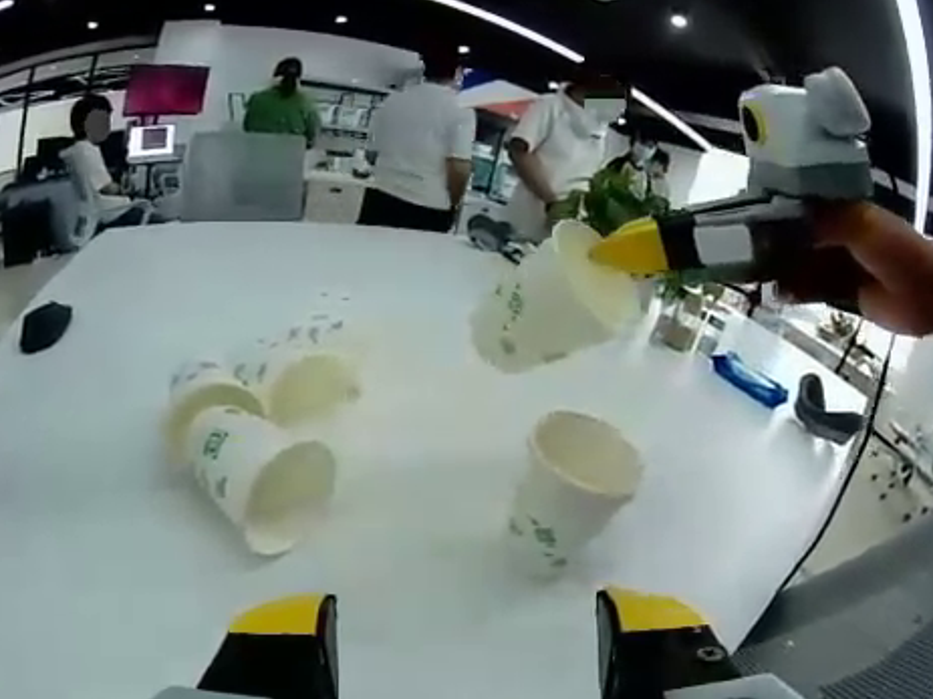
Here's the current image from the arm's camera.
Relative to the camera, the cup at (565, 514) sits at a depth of 22.1 cm.
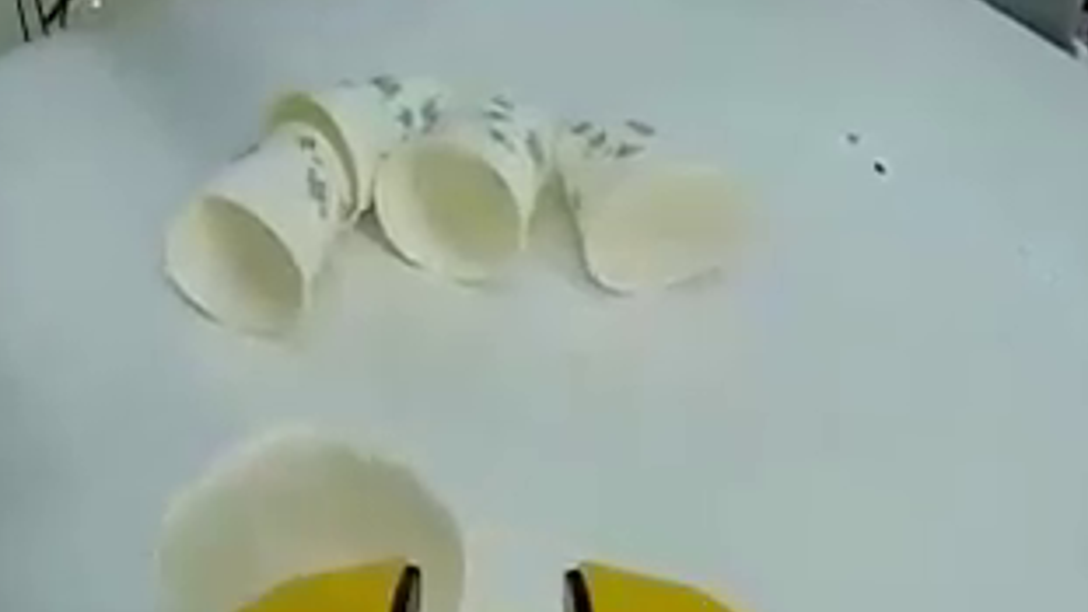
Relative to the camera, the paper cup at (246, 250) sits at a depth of 29.3 cm.
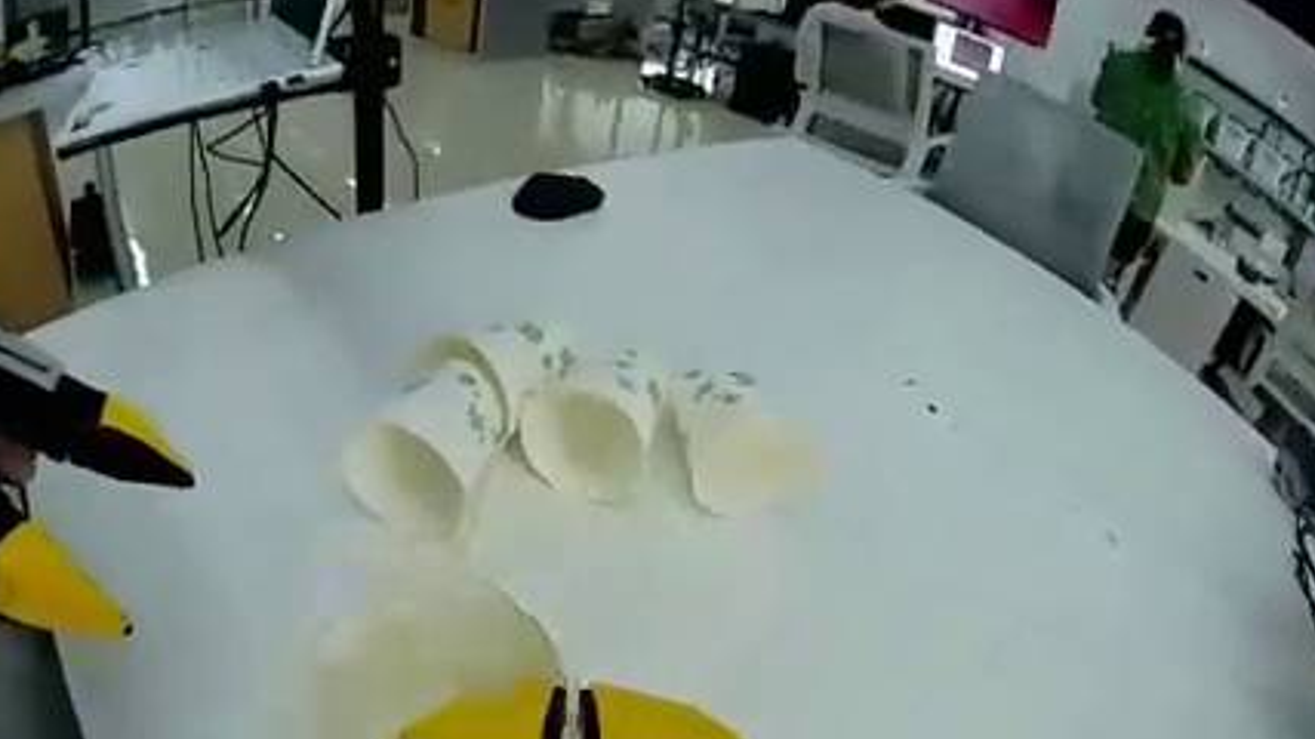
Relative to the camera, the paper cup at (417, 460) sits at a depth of 30.9 cm.
